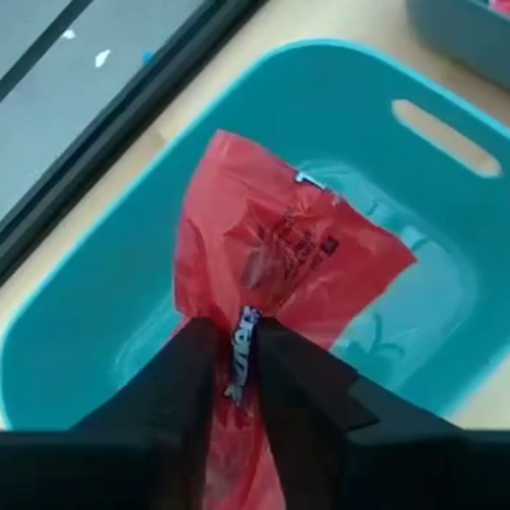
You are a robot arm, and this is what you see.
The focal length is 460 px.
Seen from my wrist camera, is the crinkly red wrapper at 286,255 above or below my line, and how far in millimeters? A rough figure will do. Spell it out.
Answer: Twenty millimetres up
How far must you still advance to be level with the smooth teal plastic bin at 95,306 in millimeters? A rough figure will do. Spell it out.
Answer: One hundred two millimetres
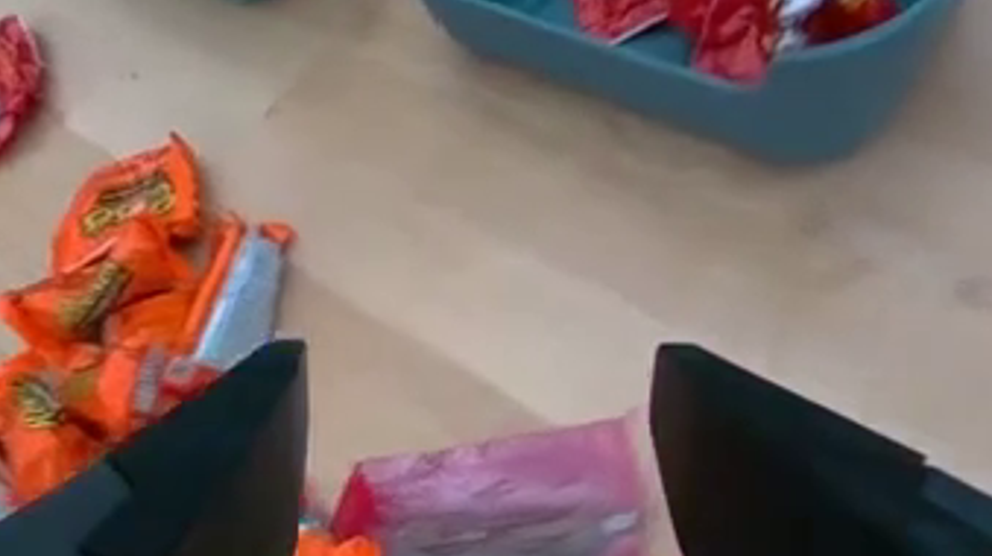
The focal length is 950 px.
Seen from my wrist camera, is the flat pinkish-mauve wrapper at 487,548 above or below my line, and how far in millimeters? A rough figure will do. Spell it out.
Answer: One hundred thirty-seven millimetres down
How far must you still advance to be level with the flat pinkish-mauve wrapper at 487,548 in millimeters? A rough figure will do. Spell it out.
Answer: One hundred thirty-one millimetres
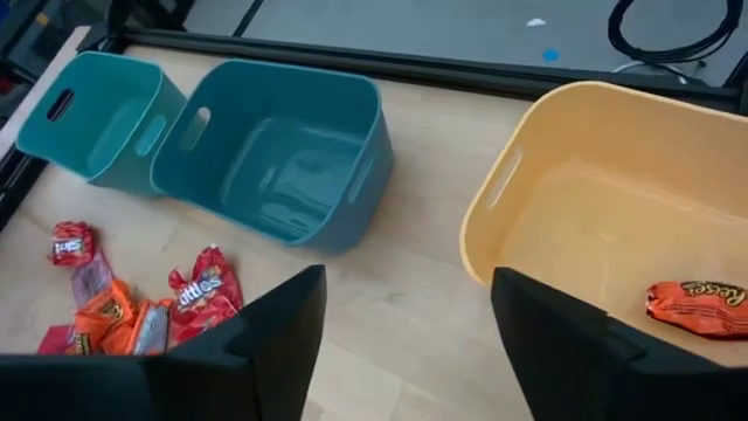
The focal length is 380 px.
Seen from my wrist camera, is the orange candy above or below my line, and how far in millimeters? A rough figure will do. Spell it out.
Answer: Sixty-five millimetres down
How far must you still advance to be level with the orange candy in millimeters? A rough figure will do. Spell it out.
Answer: Eighty millimetres
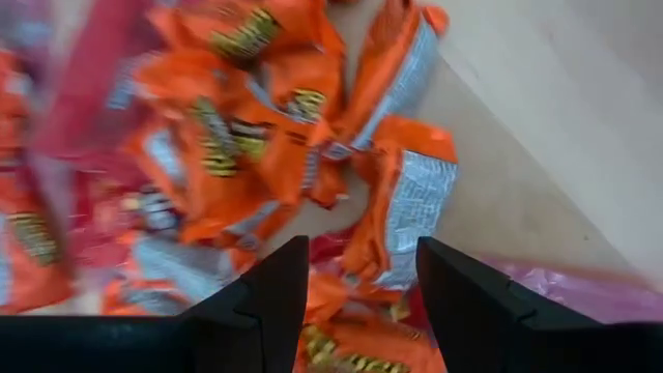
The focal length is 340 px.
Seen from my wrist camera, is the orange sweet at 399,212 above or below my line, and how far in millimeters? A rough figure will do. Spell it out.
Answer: Two millimetres up
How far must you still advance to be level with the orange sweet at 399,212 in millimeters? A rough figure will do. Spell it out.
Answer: Twenty-one millimetres
